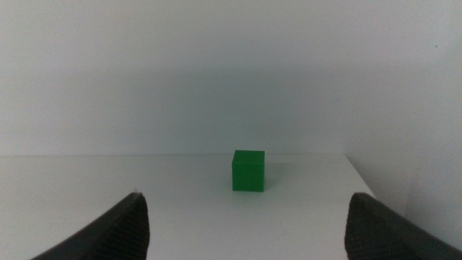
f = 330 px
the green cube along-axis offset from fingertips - 15.4 inches
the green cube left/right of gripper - right
